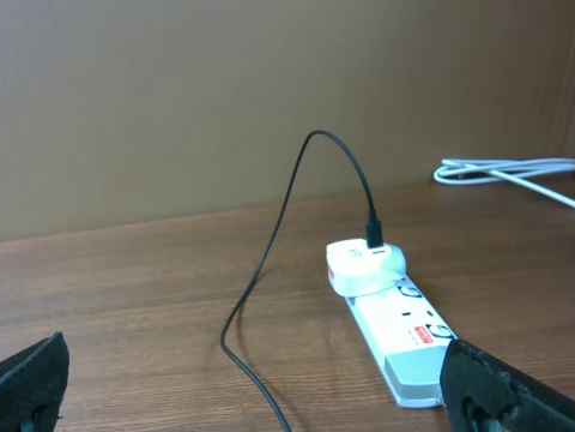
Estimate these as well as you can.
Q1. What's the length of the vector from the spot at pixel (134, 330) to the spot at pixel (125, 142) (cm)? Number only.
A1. 30.6

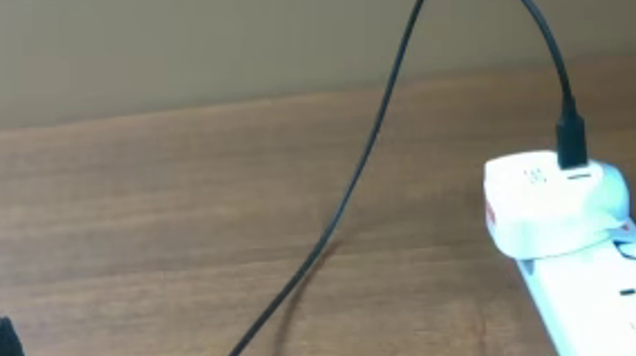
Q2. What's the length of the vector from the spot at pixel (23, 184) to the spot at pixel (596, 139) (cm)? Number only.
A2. 42.0

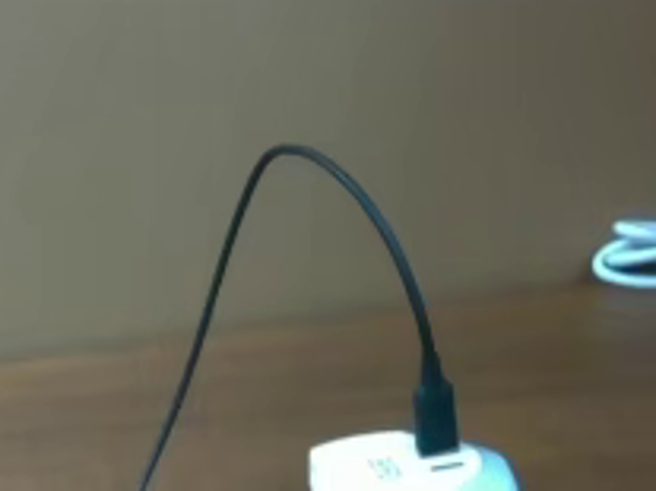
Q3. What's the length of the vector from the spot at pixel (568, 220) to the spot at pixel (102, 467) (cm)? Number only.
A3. 33.1

